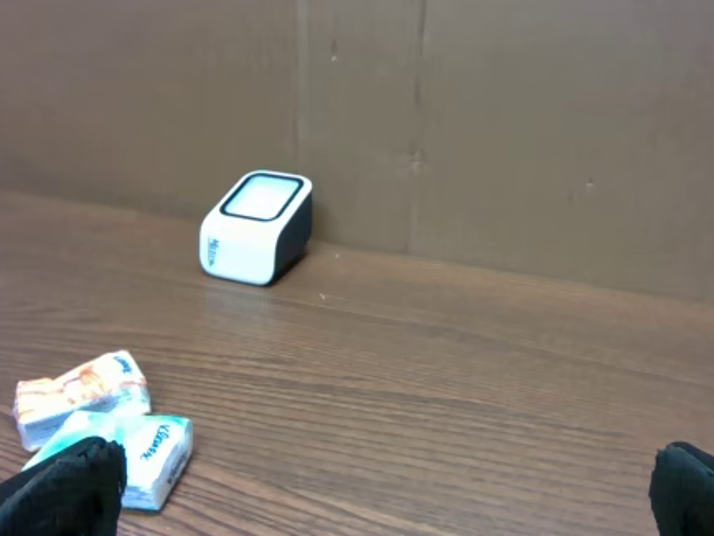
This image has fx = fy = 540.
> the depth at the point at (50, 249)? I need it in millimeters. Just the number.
643
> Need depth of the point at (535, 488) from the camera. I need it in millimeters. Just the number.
321
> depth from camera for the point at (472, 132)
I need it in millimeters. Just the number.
570
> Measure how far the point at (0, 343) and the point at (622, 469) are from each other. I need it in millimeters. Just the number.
489
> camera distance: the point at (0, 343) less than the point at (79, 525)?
No
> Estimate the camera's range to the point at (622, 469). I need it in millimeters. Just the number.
336
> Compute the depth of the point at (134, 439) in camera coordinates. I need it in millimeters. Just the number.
319
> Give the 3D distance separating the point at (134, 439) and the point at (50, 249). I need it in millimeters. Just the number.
411
